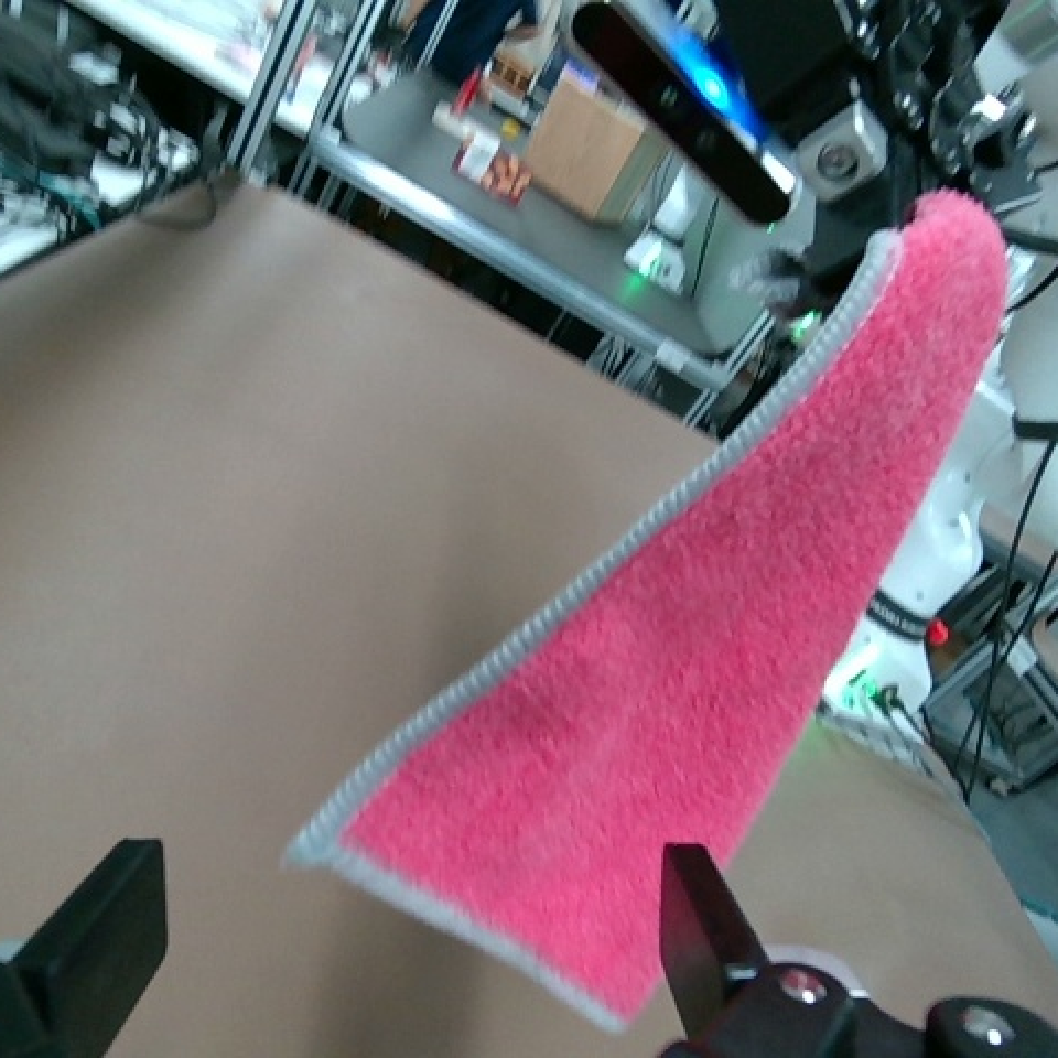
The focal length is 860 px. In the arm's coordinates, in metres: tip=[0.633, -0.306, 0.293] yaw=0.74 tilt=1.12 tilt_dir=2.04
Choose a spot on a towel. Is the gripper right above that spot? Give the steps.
Towel: pixel (728, 620)
Where the gripper would land: (416, 861)
Gap right in the picture ≈ 0.040 m
Gap up in the picture ≈ 0.032 m
Picture right, in the arm's axes = (cos(yaw), sin(yaw)) = (cos(0.74), sin(0.74)) = (0.738, 0.674)
Picture up, in the arm's axes = (-sin(yaw), cos(yaw)) = (-0.674, 0.738)
Move = gap right × picture right + gap up × picture up = 0.040 × (0.738, 0.674) + 0.032 × (-0.674, 0.738) = (0.008, 0.051) m
Target = tip + move = (0.633, -0.306) + (0.008, 0.051) = (0.641, -0.255) m
Distance to move = √(0.008² + 0.051²) = 0.052 m
Lined up (within 0.02 m)? 0.052 ≥ 0.02, so no
